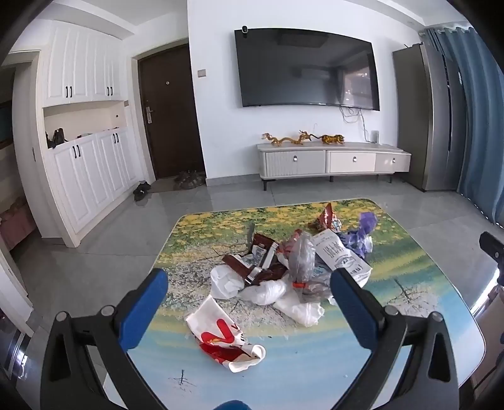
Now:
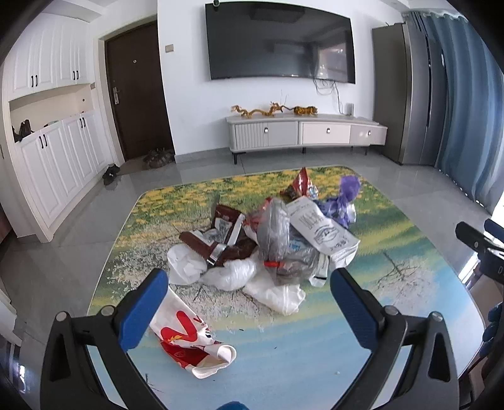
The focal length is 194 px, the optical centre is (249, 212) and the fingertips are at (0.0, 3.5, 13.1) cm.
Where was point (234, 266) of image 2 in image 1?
[269, 285]
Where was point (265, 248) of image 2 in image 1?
[294, 271]
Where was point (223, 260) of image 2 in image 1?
[259, 280]
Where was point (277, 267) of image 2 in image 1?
[303, 287]
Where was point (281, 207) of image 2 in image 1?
[309, 239]
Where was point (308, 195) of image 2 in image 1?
[332, 227]
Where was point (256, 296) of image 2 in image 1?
[284, 311]
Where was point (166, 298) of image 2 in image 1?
[210, 308]
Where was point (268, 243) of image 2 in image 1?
[297, 267]
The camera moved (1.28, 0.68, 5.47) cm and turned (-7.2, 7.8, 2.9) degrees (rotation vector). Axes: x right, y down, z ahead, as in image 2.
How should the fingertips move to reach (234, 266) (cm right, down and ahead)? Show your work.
In image 1: (269, 285)
Lens distortion: too large to triangulate
Estimated depth ≈ 21.3 cm
Right of the camera ≈ -1.7 cm
Down from the camera ≈ 6.1 cm
From the fingertips = (right, down, depth) − fingertips = (-1.7, 6.1, 21.3) − (0.0, 3.5, 13.1) = (-1.7, 2.6, 8.2) cm
Would the fingertips close on that exact spot? no
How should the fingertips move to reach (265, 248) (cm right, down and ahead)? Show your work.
In image 1: (294, 271)
Lens distortion: small
Corrected for the turn = (294, 271) rotated by (7.2, -7.8, -2.9) degrees = (268, 243)
Shift in y = 243 − 248 = -5 px, too small to triangulate
Estimated depth ≈ 21.8 cm
Right of the camera = (x − centre x) × depth ÷ focal length = (265 − 249) × 21.8 ÷ 194 = 1.8 cm
Down from the camera = (y − centre y) × depth ÷ focal length = (248 − 212) × 21.8 ÷ 194 = 4.0 cm
From the fingertips = (right, down, depth) − fingertips = (1.8, 4.0, 21.8) − (0.0, 3.5, 13.1) = (1.8, 0.5, 8.7) cm
Would the fingertips close on that exact spot? no
